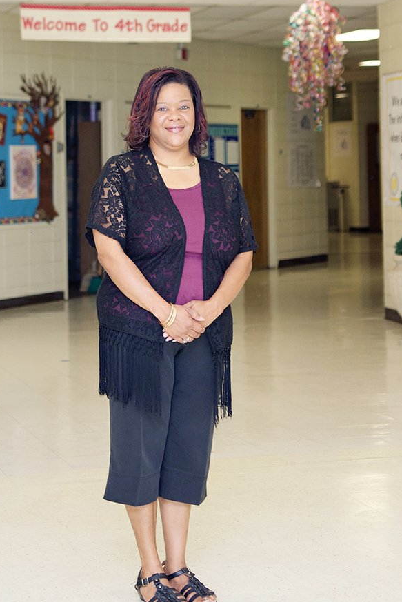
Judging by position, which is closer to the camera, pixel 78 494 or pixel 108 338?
pixel 108 338

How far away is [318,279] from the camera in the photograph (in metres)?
13.4

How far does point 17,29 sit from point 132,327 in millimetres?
8276

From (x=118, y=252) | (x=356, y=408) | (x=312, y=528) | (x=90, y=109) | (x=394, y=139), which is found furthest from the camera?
(x=90, y=109)

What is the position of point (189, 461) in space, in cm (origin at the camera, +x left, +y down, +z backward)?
(3, 48, -324)

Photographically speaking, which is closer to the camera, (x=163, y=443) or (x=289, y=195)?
(x=163, y=443)

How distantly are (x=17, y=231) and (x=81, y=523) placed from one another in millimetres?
7271

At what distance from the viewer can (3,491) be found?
447 centimetres

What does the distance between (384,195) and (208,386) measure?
690 centimetres

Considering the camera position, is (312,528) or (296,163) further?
(296,163)

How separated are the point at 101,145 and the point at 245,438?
24.8 feet

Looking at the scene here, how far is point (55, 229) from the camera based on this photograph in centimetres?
1144

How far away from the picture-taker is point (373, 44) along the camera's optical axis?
44.9 feet

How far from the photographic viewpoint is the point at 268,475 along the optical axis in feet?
15.2

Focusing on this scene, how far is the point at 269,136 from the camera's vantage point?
14.7 m

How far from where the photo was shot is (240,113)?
1434 cm

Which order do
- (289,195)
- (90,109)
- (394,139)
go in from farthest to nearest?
(289,195) > (90,109) > (394,139)

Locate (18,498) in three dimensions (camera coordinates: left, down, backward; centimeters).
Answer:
(73, 79, -437)

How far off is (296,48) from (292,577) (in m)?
5.79

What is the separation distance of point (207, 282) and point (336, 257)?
1350 cm

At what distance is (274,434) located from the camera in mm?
5395

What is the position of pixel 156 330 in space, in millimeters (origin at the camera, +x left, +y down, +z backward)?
(128, 83, -3097)

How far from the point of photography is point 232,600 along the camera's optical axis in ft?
10.7
